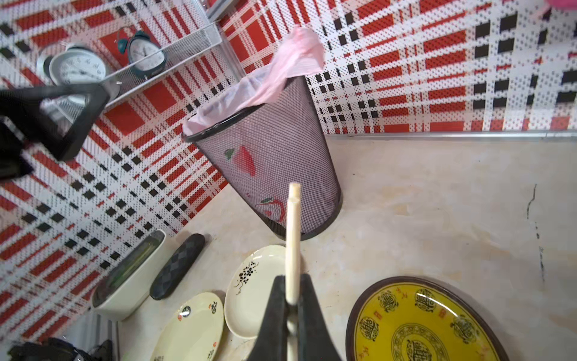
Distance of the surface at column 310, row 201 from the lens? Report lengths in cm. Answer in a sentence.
The range from the camera to the surface at column 310, row 201 is 37.1cm.

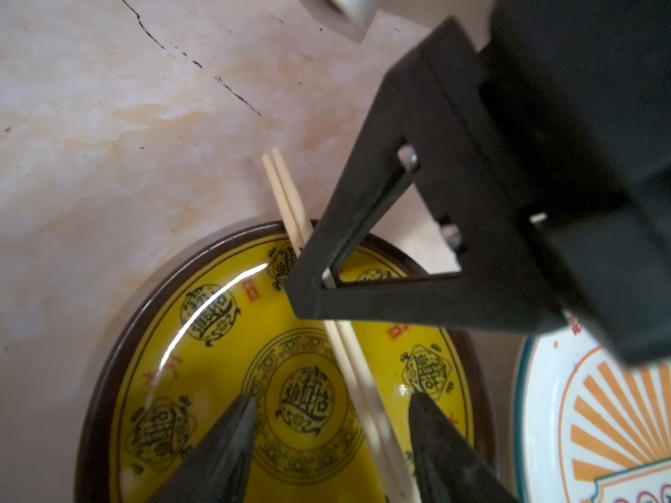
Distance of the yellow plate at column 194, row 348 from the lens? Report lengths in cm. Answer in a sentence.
The range from the camera to the yellow plate at column 194, row 348 is 11.7cm.

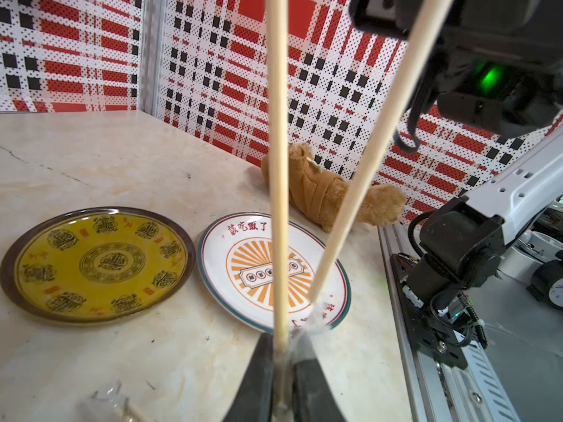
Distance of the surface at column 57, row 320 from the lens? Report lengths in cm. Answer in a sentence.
The range from the camera to the surface at column 57, row 320 is 17.4cm.

